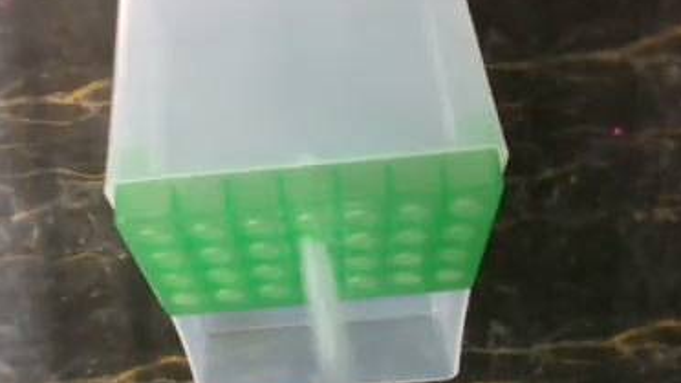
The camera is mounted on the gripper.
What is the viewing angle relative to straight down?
15°
